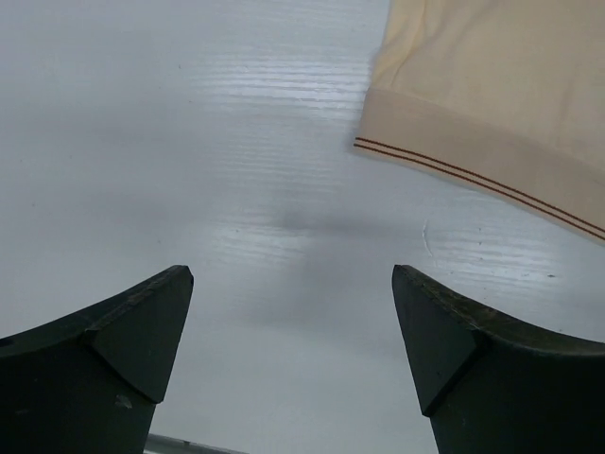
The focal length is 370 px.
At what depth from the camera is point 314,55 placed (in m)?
0.199

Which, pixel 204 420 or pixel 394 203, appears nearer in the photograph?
pixel 394 203

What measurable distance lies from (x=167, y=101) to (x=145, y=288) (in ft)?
0.468

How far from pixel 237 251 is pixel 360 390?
12.4cm

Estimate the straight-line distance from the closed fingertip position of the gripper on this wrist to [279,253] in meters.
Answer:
0.083

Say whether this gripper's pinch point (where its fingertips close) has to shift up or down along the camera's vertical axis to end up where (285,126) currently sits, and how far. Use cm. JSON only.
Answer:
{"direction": "up", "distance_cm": 7.7}

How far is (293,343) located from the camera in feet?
0.808

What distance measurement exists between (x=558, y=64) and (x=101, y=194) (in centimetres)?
27.3

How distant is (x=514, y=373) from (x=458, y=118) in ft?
0.529

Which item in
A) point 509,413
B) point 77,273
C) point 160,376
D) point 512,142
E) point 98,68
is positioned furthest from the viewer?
point 77,273

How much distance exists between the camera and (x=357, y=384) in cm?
24.6

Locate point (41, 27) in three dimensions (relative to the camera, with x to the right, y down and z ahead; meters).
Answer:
(-0.159, -0.123, 0.220)

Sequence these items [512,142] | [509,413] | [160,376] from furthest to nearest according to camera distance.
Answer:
1. [512,142]
2. [160,376]
3. [509,413]

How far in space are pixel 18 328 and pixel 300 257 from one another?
23.5cm

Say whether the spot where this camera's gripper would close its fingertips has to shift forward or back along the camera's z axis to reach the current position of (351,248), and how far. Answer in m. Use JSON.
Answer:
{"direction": "forward", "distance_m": 0.073}

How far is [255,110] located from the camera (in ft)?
0.694

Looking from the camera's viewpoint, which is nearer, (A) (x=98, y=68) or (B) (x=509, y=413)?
(B) (x=509, y=413)

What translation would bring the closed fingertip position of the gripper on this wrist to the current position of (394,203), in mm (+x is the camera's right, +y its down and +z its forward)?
(57, -33, 62)

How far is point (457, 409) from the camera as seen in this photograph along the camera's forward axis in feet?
0.296

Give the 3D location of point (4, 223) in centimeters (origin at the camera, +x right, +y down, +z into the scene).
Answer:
(-21.6, -0.6, 26.2)

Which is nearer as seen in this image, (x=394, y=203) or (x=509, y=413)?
(x=509, y=413)

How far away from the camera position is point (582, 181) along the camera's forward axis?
192mm

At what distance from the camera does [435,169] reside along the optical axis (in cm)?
20.3

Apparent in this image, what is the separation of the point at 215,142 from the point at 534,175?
179 millimetres

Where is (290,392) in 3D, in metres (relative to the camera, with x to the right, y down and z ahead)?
(-0.010, 0.112, 0.256)

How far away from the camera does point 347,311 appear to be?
23.4 cm

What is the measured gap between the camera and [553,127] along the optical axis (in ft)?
0.617
